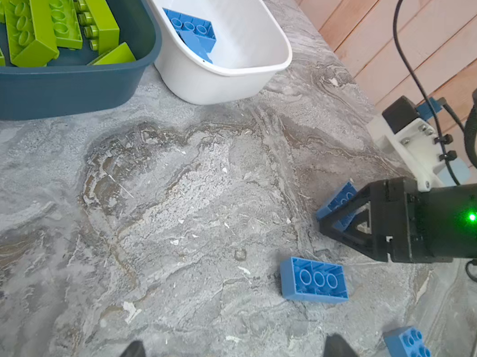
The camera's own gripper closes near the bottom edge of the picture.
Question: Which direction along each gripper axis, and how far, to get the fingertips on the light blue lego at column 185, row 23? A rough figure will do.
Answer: Left by 2 inches; up by 3 inches; forward by 13 inches.

